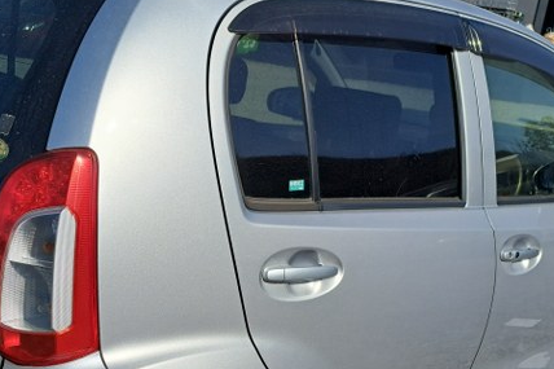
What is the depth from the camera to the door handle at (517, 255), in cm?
205.1
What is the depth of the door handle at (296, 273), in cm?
144.2
